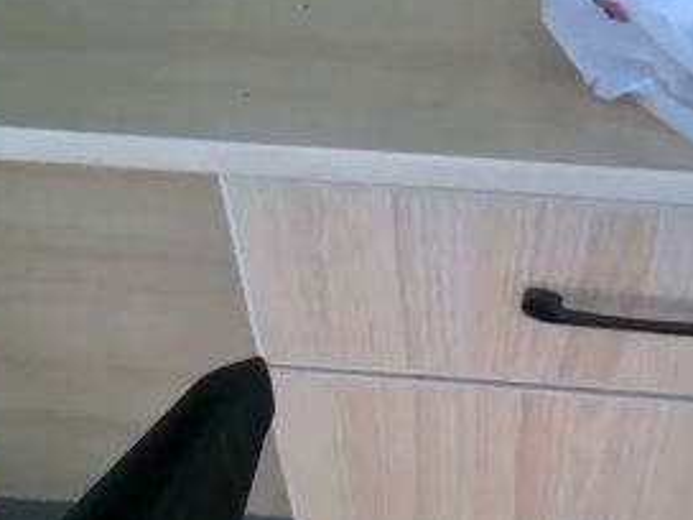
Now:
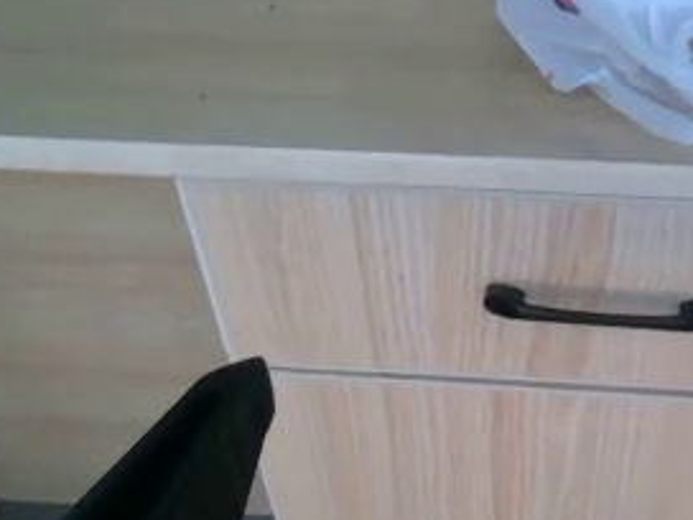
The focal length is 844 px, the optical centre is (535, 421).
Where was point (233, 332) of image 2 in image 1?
[265, 332]
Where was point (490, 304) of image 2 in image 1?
[527, 308]
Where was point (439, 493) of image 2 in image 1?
[462, 495]
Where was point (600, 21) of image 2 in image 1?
[651, 31]
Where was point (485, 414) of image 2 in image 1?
[514, 417]
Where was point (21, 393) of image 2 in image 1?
[19, 389]
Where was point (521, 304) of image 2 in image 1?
[558, 309]
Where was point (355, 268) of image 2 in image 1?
[394, 270]
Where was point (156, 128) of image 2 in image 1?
[200, 126]
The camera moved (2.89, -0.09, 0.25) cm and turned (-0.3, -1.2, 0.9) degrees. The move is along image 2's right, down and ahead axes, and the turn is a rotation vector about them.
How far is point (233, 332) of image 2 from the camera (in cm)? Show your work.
Same point in image 1: (265, 332)
Lens distortion: small
With the camera's turn undone = (265, 332) rotated by (0.3, 1.2, -0.9) degrees = (283, 332)
Disparity in x = 283 - 233 = 50 px
Pixels from centre = 283 - 535 = -252 px
Depth = (focal length · move right - pixels from centre · move ahead) / disparity = (844 · 2.89 - (-252) · 0.25) / 50 = (2439.16 - (-63)) / 50 = 2502.16 / 50 = 50.0 cm
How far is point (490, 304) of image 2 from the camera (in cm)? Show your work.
Same point in image 1: (527, 308)
Lens distortion: small
With the camera's turn undone = (527, 308) rotated by (0.3, 1.2, -0.9) degrees = (543, 303)
Disparity in x = 543 - 490 = 53 px
Pixels from centre = 543 - 535 = 8 px
Depth = (focal length · move right - pixels from centre · move ahead) / disparity = (844 · 2.89 - 8 · 0.25) / 53 = (2439.16 - 2) / 53 = 2437.16 / 53 = 46.0 cm
